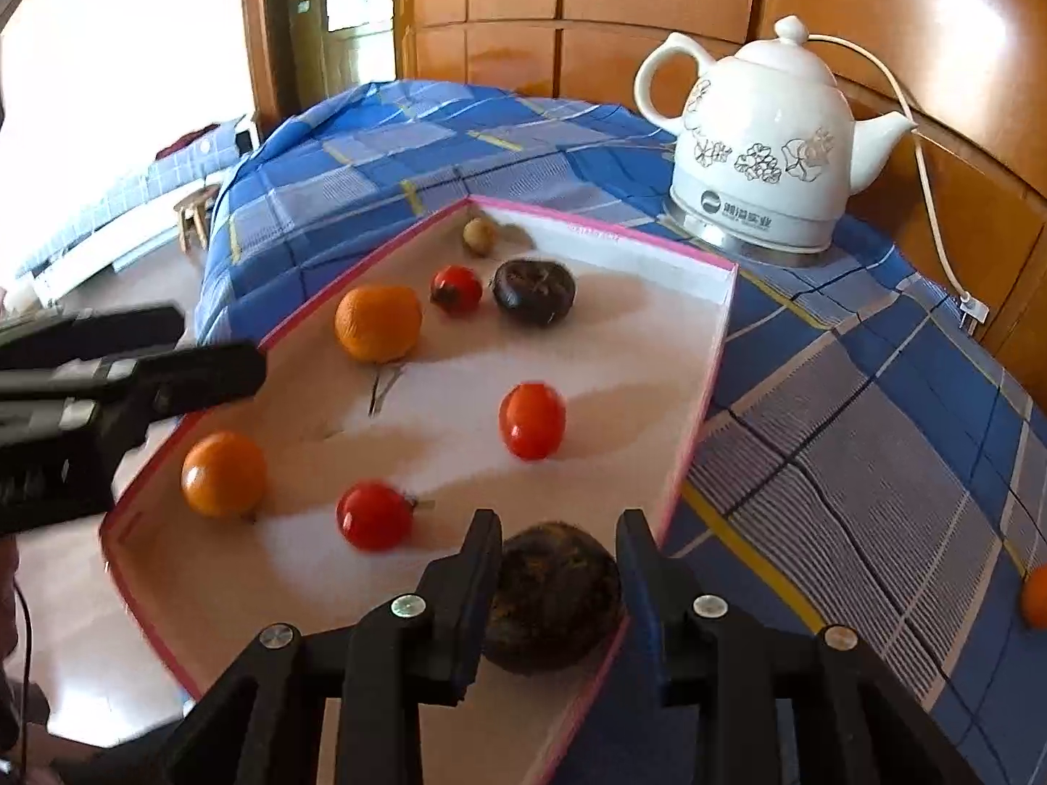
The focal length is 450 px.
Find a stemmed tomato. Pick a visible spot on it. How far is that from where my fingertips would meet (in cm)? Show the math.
Where the fingertips would meet: at (561, 525), depth ≈ 12.9 cm
Stemmed tomato: at (455, 289), depth ≈ 21.9 cm
Ahead = object depth - fingertip depth = 21.9 - 12.9 = 9.0 cm
Right of the fingertips ≈ -5.4 cm
Down from the fingertips ≈ -9.4 cm
Straight-line distance = √(ahead² + right² + down²) = √(9.0² + (-5.4)² + (-9.4)²) = 14.1 cm
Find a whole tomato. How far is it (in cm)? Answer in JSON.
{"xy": [375, 515], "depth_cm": 13.1}
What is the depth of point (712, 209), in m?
0.30
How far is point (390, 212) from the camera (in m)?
0.31
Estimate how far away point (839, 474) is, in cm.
17.6
